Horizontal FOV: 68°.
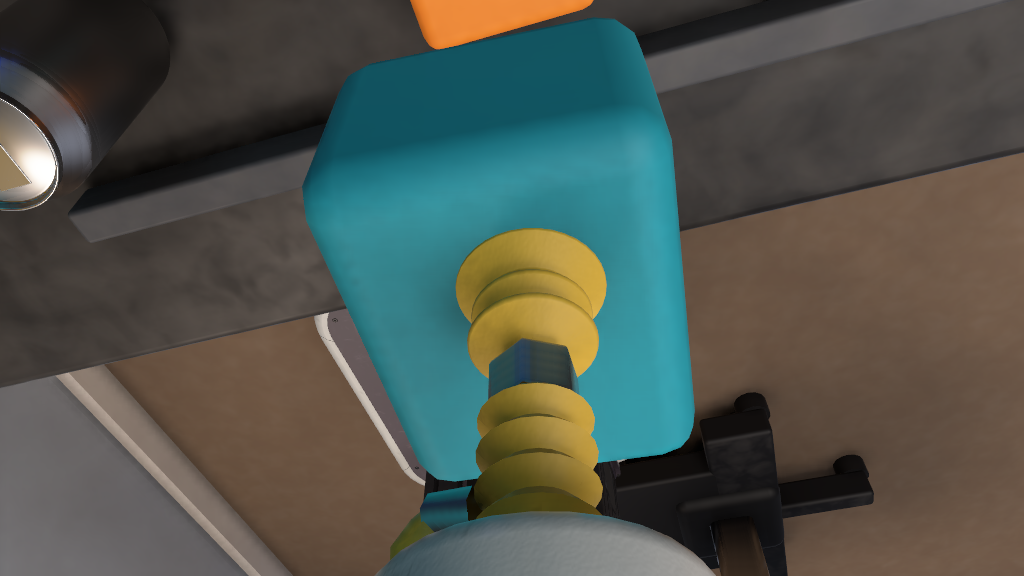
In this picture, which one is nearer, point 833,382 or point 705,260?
point 705,260

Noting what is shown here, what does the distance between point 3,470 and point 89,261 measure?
1.120m

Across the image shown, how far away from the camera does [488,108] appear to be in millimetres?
120

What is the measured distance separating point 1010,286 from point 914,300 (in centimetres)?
17.8

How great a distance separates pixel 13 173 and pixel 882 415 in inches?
70.01

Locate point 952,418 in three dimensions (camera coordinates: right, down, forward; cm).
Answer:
(99.7, 29.5, 171.6)

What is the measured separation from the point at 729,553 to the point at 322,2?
159.5 centimetres

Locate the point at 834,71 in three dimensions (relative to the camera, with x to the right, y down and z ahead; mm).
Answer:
(170, -114, 399)

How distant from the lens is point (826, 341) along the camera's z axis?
1560 millimetres

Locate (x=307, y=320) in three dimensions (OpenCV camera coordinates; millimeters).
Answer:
(-409, 65, 1516)

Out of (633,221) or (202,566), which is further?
(202,566)

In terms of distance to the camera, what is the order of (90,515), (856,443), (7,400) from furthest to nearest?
(856,443) → (90,515) → (7,400)

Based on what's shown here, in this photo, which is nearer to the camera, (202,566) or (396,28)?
(396,28)

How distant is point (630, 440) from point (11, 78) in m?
0.269

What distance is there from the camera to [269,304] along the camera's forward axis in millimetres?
500

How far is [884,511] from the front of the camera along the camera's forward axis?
1.945m

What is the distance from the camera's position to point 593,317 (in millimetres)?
129

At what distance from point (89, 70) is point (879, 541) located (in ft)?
7.265

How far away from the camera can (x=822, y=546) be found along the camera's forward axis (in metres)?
2.048

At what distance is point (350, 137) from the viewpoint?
0.403 ft

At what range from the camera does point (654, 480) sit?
1.690m

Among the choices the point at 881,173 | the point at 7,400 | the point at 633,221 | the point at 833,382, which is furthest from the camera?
the point at 833,382

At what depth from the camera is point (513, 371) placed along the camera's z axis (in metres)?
0.104
